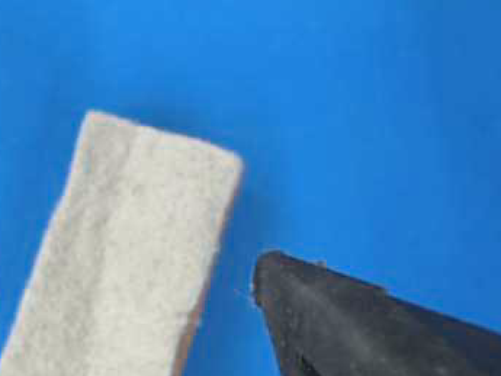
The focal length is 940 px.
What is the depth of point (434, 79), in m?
0.355
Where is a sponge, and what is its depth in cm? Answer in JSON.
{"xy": [87, 372], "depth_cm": 29.4}
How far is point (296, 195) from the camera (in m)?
0.339
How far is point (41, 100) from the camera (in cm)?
34.7
